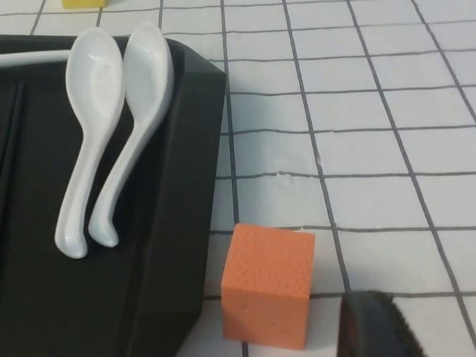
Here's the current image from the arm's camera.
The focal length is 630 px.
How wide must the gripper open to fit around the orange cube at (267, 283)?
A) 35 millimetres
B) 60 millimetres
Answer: A
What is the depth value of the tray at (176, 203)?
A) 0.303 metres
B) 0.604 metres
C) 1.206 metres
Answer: A
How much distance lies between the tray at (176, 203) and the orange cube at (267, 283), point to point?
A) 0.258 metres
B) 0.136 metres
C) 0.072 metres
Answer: C
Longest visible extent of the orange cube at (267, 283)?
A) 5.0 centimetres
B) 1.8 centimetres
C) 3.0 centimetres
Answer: A
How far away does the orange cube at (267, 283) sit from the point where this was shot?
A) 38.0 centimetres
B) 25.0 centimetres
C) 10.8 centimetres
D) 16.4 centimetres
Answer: B
